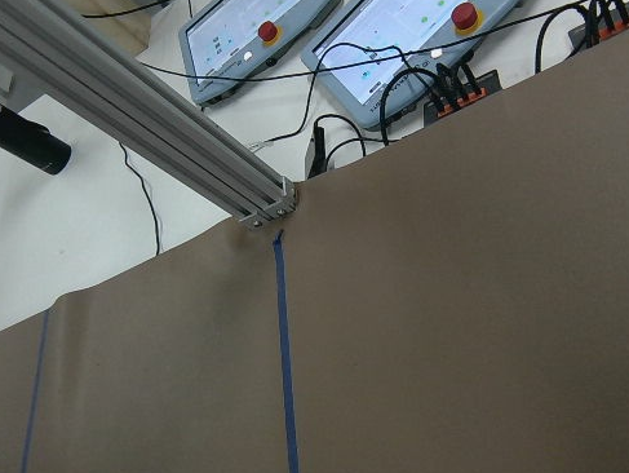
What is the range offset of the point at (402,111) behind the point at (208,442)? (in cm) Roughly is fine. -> 15 centimetres
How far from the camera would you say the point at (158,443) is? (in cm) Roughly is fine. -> 62 centimetres
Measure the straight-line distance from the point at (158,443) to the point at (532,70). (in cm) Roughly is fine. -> 57 centimetres
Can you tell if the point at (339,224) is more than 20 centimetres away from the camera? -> yes
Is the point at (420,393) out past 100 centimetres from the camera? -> no
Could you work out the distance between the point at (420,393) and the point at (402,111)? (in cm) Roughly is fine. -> 38 centimetres
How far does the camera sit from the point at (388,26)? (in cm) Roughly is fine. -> 79 centimetres
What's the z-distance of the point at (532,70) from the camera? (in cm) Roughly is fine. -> 66 centimetres
